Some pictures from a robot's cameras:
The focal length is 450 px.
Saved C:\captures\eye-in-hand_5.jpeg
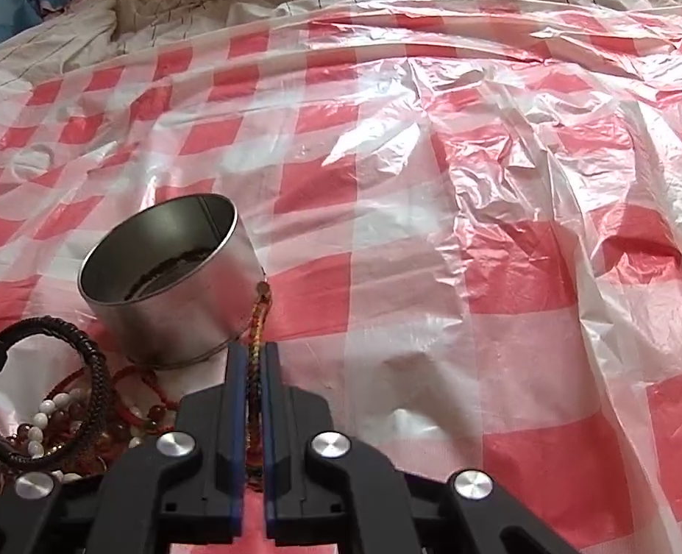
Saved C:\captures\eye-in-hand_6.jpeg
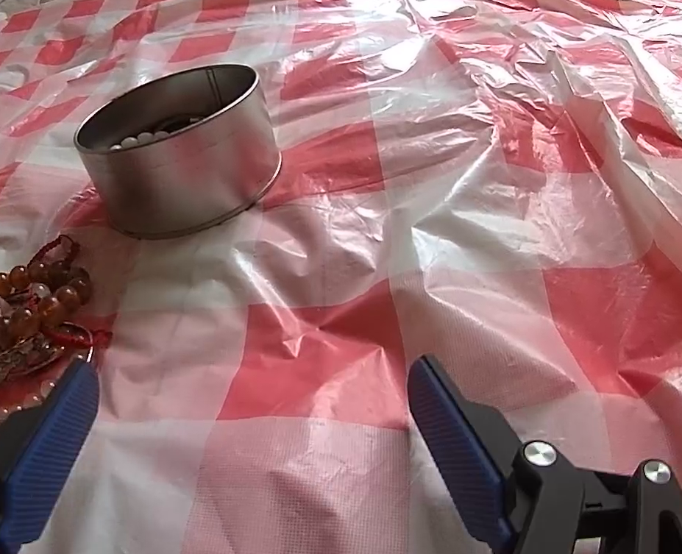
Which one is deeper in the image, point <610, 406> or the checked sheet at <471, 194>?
the checked sheet at <471, 194>
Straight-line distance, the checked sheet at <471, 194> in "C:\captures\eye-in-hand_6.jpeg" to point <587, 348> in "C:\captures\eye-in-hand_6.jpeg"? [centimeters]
~7.8cm
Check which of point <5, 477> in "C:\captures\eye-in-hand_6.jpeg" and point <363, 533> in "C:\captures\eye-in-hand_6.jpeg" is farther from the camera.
point <363, 533> in "C:\captures\eye-in-hand_6.jpeg"
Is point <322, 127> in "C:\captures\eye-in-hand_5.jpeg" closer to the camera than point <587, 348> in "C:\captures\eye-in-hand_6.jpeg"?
no
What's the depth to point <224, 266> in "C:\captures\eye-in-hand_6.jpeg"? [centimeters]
~17.6cm
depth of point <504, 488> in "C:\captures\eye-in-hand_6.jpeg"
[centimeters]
~7.4cm
